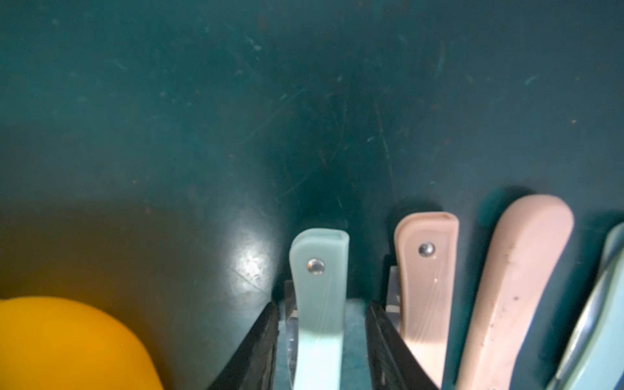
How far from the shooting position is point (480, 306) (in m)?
0.094

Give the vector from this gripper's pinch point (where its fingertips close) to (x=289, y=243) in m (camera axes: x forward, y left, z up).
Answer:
(-0.008, 0.010, 0.032)

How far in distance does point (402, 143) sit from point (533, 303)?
3.20 inches

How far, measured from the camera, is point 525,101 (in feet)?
0.243

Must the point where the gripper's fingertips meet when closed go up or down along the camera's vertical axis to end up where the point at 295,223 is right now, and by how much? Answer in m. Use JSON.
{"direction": "up", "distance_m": 0.040}

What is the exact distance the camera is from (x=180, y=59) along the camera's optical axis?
0.227ft

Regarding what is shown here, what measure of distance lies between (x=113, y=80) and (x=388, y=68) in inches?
3.50

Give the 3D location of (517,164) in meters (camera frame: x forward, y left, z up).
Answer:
(0.080, -0.075, 0.010)

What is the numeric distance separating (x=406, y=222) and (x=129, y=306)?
0.120 metres

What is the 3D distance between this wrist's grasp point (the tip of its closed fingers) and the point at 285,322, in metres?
0.013

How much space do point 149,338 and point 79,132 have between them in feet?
0.275

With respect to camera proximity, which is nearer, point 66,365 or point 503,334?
point 66,365

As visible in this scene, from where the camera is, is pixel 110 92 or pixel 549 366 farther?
pixel 549 366

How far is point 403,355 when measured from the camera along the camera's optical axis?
6.6 centimetres

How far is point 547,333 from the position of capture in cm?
10.3

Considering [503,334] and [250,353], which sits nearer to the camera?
[250,353]

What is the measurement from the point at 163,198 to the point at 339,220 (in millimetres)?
67

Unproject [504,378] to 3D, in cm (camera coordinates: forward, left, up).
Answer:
(10.0, -8.8, -7.9)

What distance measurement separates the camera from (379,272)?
0.092m

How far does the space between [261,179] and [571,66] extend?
10.9 cm

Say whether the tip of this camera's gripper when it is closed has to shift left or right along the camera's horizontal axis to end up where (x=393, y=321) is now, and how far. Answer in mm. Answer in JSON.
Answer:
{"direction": "right", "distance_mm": 34}

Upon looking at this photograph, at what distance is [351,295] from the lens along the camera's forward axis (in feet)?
0.310

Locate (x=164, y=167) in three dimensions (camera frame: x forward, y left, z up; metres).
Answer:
(0.078, 0.053, 0.009)

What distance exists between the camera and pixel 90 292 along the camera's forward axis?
9.1 cm

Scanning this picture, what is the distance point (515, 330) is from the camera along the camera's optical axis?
91 millimetres
